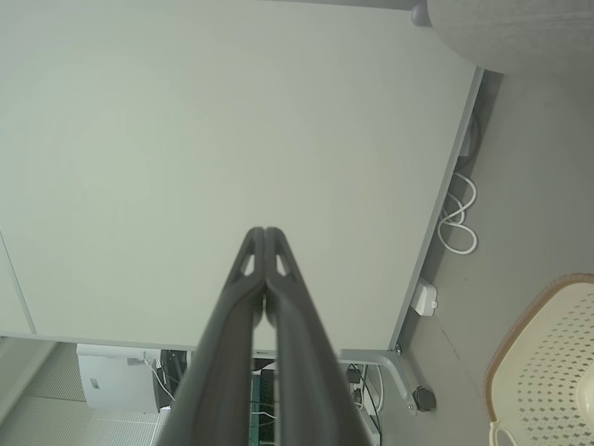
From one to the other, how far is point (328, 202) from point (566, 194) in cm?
45.3

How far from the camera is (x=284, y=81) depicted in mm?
645

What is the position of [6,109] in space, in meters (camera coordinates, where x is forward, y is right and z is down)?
(0.597, -0.651, -0.256)

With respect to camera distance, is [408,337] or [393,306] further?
[408,337]

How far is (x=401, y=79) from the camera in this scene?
666 mm

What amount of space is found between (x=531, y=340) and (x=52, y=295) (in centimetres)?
114.8

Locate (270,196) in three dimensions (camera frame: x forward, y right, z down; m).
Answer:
(0.762, -0.070, -0.068)

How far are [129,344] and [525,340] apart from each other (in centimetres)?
104.6

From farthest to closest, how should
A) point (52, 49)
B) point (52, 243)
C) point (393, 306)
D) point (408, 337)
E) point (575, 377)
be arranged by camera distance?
point (408, 337) → point (393, 306) → point (52, 243) → point (52, 49) → point (575, 377)

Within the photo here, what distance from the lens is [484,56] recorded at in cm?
32.2

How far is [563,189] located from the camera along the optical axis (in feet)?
1.818

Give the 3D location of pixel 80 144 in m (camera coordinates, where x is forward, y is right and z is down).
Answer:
(0.655, -0.507, -0.185)

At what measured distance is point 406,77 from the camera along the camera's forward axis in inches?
26.16

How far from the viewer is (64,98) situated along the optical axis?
1.988 ft

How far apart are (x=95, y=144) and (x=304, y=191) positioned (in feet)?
1.671

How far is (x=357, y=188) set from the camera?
77.3cm

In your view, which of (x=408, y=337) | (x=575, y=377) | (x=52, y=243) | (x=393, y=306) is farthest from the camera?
(x=408, y=337)

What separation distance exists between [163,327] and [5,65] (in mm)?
793

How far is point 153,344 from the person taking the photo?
38.03 inches

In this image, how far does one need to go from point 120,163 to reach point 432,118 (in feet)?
2.408

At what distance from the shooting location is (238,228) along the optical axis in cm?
79.5

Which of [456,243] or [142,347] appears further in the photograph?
[142,347]
